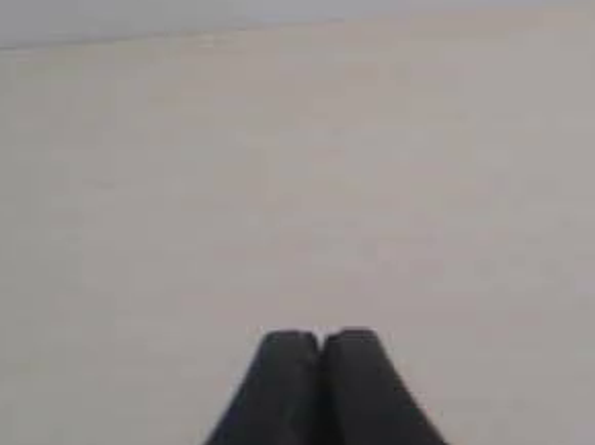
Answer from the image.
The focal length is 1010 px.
If I'm looking through this camera, how far away is the spot at (314,160) in cm?
=> Approximately 55.3 centimetres.
Along the viewing direction, how far away is the spot at (353,44) in cm?
=> Approximately 67.4 centimetres.
I need the depth offset of the spot at (124,343) relative to the spot at (331,384), please. Give it in cm.
=> Approximately 34.2 centimetres.
